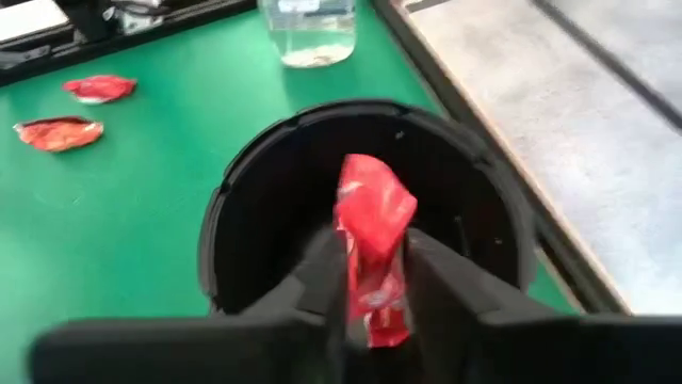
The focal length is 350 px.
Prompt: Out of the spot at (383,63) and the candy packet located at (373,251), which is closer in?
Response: the candy packet located at (373,251)

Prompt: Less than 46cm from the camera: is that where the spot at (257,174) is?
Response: yes

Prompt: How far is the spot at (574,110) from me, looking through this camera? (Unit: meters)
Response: 1.370m

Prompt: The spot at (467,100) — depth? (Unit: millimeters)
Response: 362mm

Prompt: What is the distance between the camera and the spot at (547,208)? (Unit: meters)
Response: 0.301m

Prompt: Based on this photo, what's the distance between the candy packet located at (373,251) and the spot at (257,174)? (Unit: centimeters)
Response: 13.9cm

